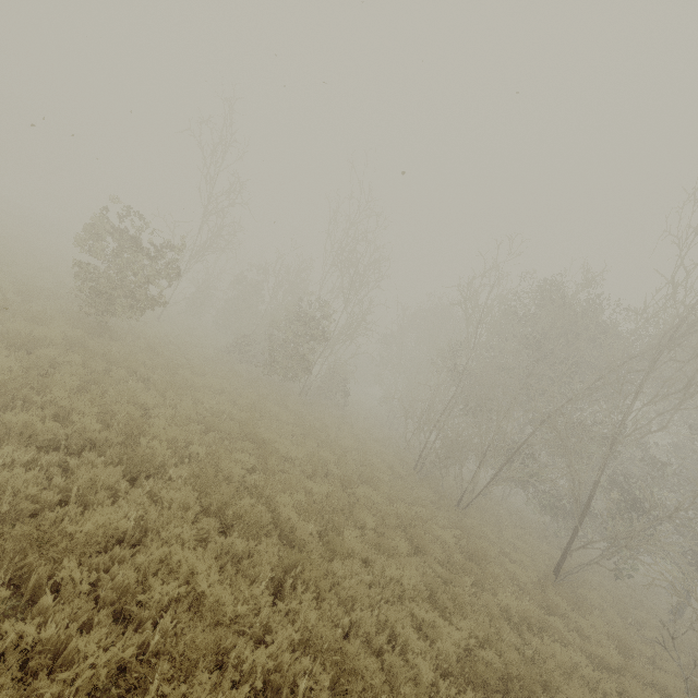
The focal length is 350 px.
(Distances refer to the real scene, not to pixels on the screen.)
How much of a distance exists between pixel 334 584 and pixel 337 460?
18.5ft

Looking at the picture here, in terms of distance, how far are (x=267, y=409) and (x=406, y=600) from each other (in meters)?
8.49

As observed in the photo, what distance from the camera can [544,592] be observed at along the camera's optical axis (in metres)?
10.5

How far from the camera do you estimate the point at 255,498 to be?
7133mm

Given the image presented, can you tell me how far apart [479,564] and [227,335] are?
27.2 metres

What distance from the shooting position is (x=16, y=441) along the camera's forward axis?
203 inches

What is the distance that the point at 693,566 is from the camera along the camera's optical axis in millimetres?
15328

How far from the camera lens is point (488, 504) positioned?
1773cm

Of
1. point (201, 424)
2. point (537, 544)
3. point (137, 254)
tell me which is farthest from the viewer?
point (537, 544)

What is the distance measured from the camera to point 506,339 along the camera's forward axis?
18594 mm

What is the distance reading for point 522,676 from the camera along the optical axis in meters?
5.69

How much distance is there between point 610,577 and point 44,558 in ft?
72.8

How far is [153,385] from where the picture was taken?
10.2 metres

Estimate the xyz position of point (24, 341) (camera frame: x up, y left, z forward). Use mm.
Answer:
(170, 7772, 8359)

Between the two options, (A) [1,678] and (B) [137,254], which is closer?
(A) [1,678]

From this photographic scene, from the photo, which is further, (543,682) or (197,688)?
(543,682)

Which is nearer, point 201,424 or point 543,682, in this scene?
point 543,682

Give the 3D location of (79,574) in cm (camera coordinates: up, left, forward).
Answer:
(-237, 285, 368)

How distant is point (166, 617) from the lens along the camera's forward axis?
3.53 metres

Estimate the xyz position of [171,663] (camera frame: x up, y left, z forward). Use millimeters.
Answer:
(-3001, 1690, 3328)

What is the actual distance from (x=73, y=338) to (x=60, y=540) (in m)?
8.79

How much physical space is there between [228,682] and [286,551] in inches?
112

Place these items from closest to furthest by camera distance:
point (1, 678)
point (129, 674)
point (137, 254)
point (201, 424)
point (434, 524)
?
point (1, 678) < point (129, 674) < point (201, 424) < point (434, 524) < point (137, 254)
